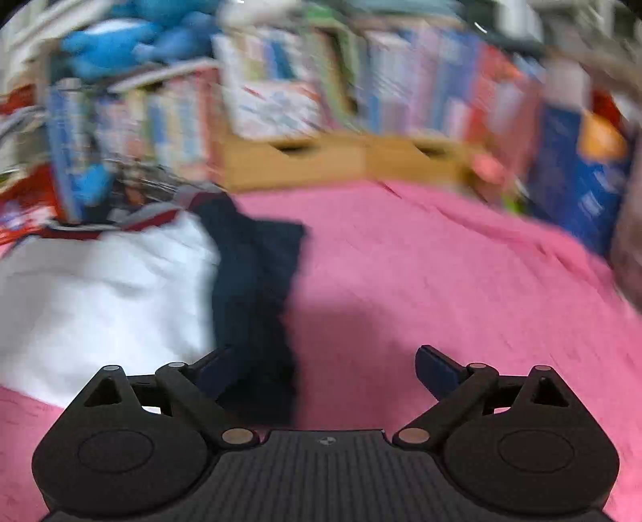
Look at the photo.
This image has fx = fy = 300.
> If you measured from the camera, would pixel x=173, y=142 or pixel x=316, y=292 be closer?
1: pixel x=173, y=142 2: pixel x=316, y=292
2
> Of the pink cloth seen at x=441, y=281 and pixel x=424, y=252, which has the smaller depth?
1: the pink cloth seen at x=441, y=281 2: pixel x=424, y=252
1
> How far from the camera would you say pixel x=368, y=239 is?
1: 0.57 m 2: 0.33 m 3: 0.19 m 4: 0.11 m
2
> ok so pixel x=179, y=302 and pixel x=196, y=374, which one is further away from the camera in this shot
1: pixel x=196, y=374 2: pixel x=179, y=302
2
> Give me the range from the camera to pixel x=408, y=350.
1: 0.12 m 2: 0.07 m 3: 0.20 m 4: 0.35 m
3
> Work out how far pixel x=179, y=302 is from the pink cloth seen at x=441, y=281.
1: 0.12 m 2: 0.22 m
2
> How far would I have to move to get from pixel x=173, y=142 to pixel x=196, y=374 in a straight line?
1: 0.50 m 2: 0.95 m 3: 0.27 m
1
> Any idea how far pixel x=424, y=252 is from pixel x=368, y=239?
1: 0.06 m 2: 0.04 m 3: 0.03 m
1
